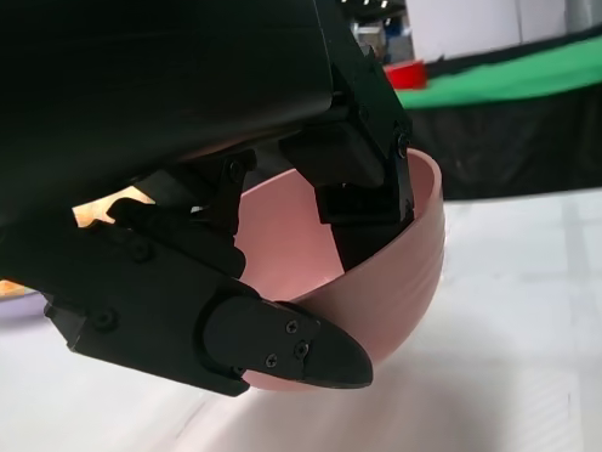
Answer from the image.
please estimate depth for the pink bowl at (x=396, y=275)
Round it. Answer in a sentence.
The pink bowl at (x=396, y=275) lies at roughly 14 centimeters from the camera.
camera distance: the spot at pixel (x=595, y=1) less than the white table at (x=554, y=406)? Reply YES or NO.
NO
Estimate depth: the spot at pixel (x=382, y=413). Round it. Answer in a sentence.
The spot at pixel (x=382, y=413) lies at roughly 20 centimeters from the camera.
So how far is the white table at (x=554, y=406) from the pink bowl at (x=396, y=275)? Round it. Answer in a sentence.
The white table at (x=554, y=406) and the pink bowl at (x=396, y=275) sit about 9 centimeters from each other.
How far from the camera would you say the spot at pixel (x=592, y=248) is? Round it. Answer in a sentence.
The estimated depth of the spot at pixel (x=592, y=248) from the camera is 30 centimeters.
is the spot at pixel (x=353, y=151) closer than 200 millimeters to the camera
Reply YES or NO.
YES
